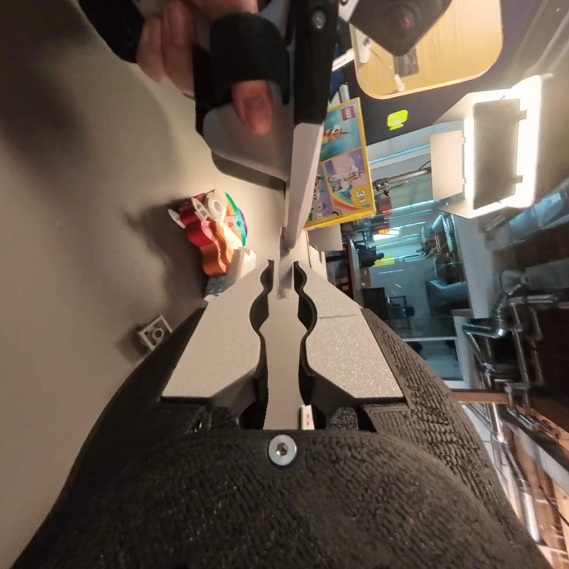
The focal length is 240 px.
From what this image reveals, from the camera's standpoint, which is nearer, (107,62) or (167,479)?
(167,479)

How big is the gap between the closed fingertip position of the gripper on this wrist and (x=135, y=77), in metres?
0.161

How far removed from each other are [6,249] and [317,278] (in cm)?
12.6

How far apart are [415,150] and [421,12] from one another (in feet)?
18.247

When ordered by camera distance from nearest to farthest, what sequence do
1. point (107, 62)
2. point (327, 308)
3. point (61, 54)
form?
point (327, 308) → point (61, 54) → point (107, 62)

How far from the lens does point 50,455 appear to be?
0.096m

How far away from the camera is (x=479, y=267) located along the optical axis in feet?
13.974

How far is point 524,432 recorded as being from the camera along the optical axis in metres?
3.502

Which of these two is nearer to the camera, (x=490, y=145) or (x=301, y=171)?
(x=301, y=171)

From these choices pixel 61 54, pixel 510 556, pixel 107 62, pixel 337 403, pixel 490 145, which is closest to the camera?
pixel 510 556

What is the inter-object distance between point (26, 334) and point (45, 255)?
3.4 centimetres

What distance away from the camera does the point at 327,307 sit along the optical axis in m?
0.097

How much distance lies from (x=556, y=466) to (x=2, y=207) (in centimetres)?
497.3

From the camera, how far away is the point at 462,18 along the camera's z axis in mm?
397

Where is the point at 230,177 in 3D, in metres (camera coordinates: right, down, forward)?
(-0.059, -0.115, 0.258)

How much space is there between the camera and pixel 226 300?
0.101m

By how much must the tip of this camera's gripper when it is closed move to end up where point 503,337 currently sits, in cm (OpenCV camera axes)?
(396.2, 96.3, 415.7)

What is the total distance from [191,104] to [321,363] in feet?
0.815

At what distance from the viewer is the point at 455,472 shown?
50mm

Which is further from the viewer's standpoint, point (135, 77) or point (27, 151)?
point (135, 77)

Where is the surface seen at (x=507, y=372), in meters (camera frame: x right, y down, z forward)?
(3.954, 1.551, 4.227)

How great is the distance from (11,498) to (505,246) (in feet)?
16.207

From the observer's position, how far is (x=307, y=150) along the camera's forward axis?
4.71 inches

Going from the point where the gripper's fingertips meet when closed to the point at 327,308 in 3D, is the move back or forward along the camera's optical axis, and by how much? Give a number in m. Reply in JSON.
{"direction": "back", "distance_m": 0.057}

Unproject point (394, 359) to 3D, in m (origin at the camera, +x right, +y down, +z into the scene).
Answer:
(0.034, 0.023, 0.074)

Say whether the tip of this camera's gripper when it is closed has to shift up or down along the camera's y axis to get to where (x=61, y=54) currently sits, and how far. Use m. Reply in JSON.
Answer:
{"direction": "up", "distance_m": 0.102}

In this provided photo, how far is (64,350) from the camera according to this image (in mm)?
105
